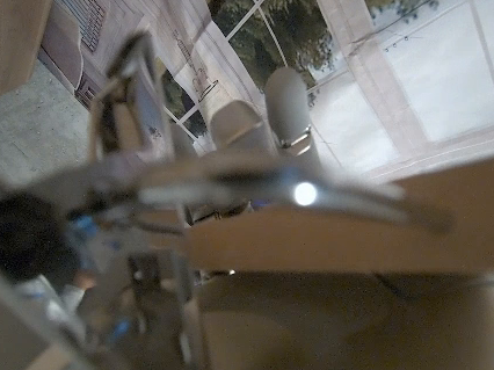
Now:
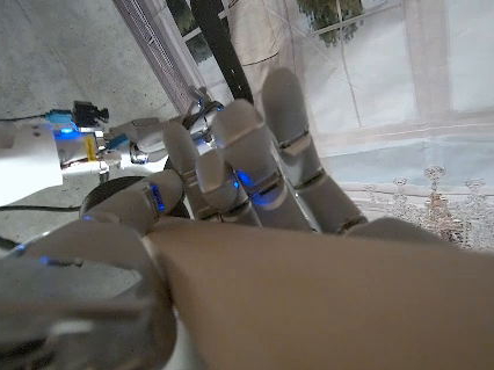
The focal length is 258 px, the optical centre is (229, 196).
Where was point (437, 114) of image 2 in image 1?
[417, 148]
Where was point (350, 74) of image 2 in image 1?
[322, 134]
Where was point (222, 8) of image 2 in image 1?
[193, 104]
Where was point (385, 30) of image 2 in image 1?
[342, 93]
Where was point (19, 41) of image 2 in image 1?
[17, 177]
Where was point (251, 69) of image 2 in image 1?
hidden
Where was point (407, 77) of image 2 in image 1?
[376, 124]
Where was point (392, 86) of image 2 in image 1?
[365, 135]
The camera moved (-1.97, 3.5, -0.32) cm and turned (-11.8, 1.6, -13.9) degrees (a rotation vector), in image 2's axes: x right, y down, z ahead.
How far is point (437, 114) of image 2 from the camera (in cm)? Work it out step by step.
Match in image 1: (417, 148)
Lens distortion: small, but non-square pixels can throw off triangulation
Depth ≈ 37.0 cm
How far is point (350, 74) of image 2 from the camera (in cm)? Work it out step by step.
Match in image 1: (322, 134)
Lens distortion: small, but non-square pixels can throw off triangulation
Depth ≈ 39.1 cm
